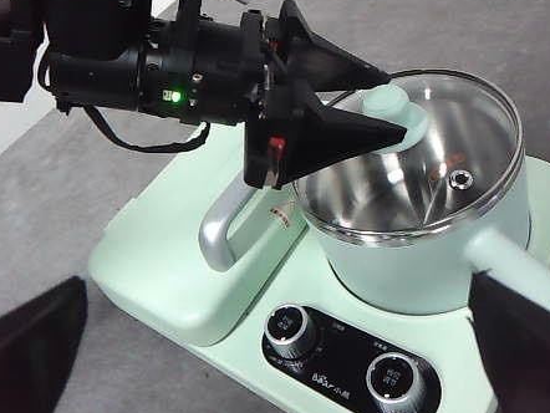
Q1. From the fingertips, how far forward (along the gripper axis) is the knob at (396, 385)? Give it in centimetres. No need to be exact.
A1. 16 centimetres

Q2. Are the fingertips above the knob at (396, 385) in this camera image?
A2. yes

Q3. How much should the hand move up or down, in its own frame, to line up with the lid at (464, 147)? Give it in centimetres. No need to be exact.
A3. down 6 centimetres

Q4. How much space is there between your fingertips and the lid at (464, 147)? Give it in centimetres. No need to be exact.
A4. 28 centimetres

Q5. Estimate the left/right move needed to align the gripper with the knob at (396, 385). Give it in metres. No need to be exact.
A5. right 0.07 metres

